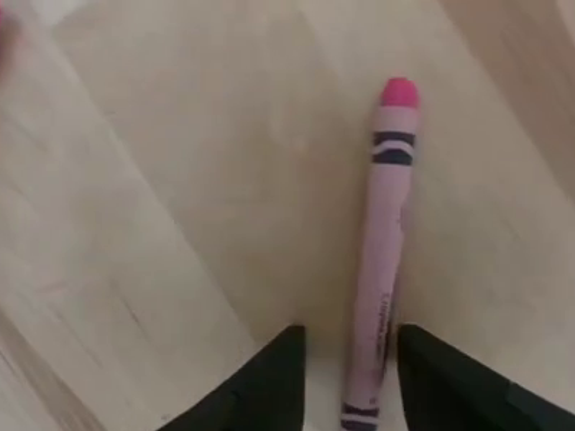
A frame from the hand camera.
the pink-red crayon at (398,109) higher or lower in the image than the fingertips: higher
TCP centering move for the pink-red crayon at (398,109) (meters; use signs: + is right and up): [0.007, 0.051]
